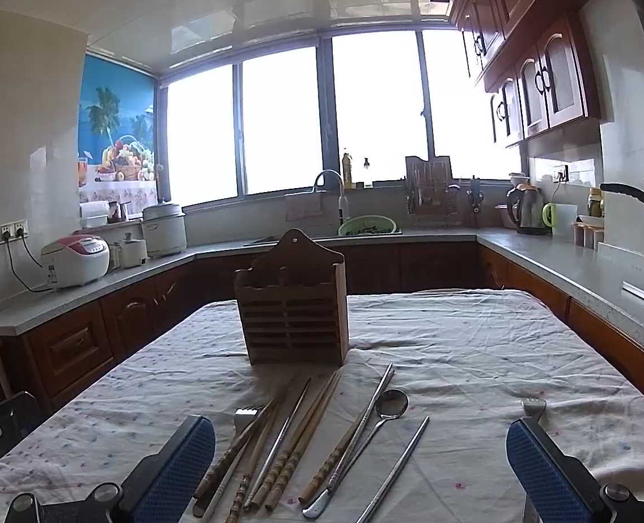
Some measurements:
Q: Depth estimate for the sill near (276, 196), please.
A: 224.2 centimeters.
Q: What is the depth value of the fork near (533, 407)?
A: 28.0 centimeters.
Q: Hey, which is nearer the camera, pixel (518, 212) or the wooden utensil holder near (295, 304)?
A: The wooden utensil holder near (295, 304).
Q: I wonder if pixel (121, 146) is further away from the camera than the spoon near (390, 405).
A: Yep.
